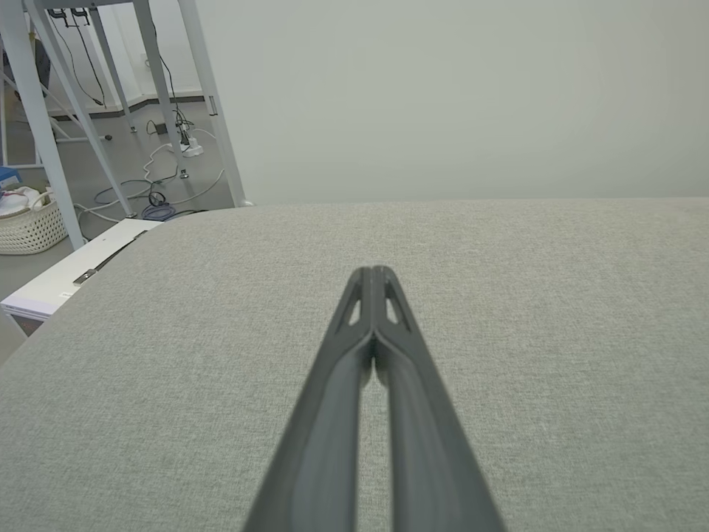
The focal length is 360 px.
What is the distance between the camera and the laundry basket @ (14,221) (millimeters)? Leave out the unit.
1095
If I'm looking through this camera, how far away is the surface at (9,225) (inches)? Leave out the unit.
43.4
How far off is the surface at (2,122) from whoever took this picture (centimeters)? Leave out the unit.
186.0
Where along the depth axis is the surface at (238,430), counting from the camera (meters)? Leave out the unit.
0.233
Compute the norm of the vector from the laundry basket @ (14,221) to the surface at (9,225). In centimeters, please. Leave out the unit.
2.9
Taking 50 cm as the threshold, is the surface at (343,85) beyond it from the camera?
Yes
